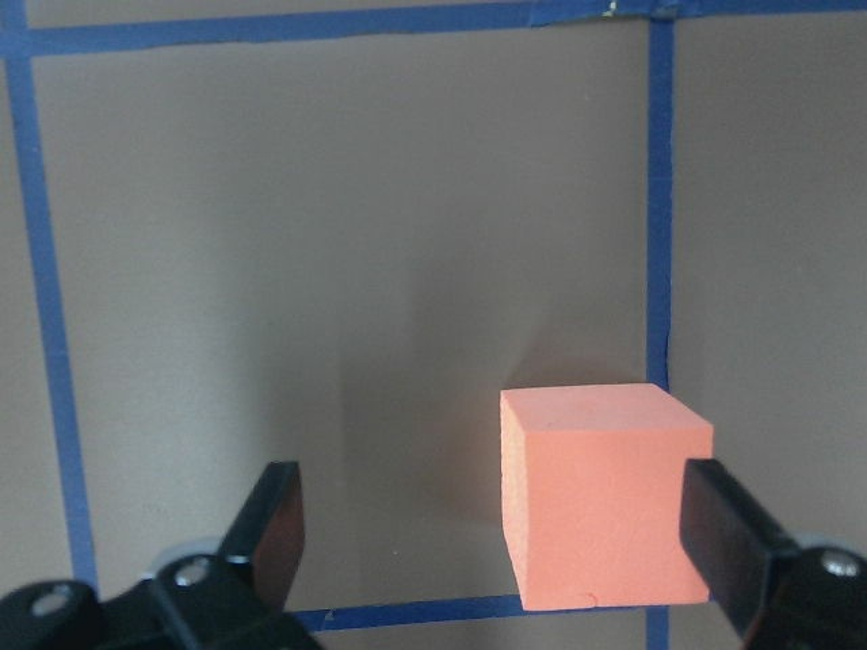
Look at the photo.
<question>State whether the orange block appears left or right of the gripper.</question>
<answer>right</answer>
